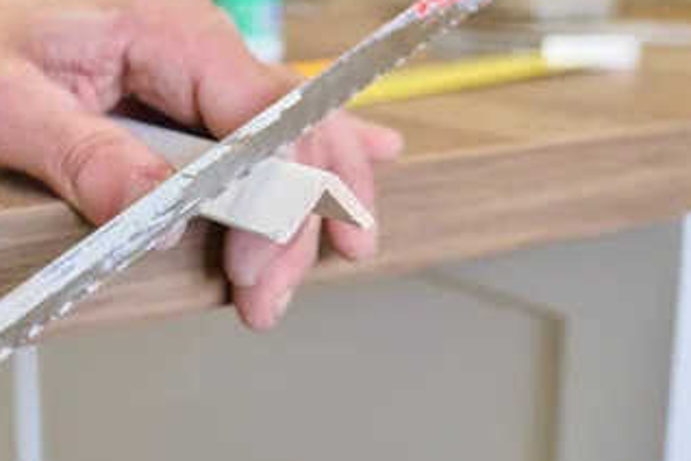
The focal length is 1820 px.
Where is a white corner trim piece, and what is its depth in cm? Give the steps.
Pixel: (261, 190)
Opposite edges: (114, 118), (368, 227)
Apparent size = sqrt((368 - 114)**2 + (227 - 118)**2) = 276 px
Real size ~ 10.4 cm
Distance = focal length * real size / apparent size = 1820 * 10.4 / 276 = 68.6 cm
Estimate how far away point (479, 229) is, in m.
0.808
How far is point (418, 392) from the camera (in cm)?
99.7
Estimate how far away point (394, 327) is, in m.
1.003
